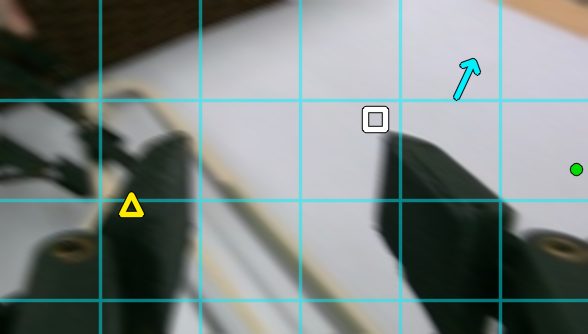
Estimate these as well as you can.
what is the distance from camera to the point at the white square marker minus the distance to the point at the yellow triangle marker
25.3 cm
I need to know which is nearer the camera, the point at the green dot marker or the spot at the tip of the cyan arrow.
The point at the green dot marker
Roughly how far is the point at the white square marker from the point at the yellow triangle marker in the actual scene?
27.0 cm
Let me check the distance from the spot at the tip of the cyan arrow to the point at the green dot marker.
11.9 cm
